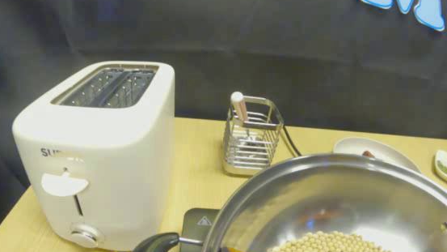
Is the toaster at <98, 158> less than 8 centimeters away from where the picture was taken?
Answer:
Nope
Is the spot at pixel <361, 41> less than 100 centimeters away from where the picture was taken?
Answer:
Yep
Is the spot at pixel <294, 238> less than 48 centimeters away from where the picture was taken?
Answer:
Yep
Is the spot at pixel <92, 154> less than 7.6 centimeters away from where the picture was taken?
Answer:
Nope
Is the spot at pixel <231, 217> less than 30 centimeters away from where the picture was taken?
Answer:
Yep
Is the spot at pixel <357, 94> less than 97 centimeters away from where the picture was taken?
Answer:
Yep
